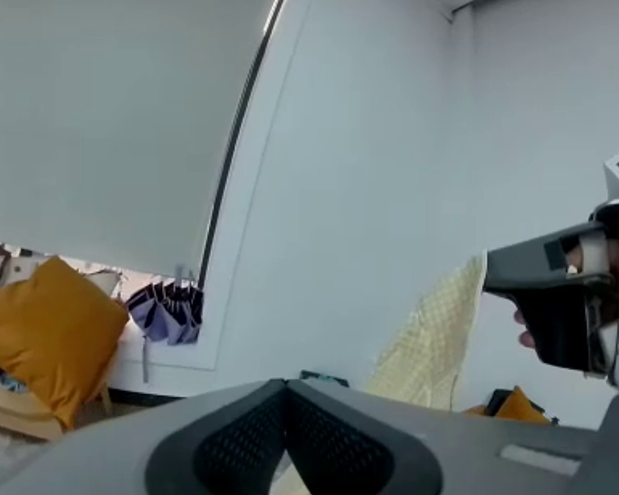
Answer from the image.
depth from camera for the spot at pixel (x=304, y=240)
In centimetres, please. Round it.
Approximately 101 centimetres
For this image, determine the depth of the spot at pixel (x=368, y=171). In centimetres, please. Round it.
Approximately 110 centimetres
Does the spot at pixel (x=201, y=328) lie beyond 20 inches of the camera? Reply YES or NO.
YES
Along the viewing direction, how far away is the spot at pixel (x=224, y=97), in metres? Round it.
Approximately 0.93 metres
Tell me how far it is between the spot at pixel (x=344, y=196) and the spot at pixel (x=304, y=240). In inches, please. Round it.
Approximately 11 inches
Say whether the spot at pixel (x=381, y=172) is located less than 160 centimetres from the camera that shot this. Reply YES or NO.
YES
